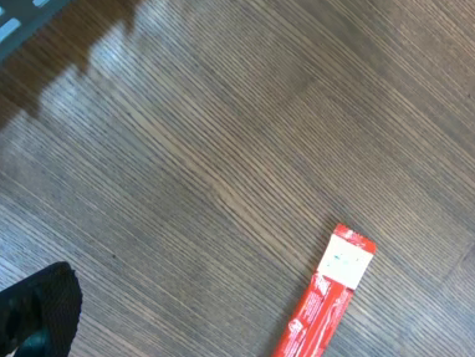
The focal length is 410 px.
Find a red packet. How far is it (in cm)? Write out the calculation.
Position in the image: (348, 254)
Endpoints: (305, 293), (343, 312)
Size in the image = sqrt((343 - 305)**2 + (312 - 293)**2) = 42 px
True size ~ 2.8 cm
Depth = focal length * true size / size in the image = 410 * 2.8 / 42 = 27.3 cm
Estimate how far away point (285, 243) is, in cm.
25.4
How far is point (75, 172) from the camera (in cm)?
22.9
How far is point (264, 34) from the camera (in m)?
0.256
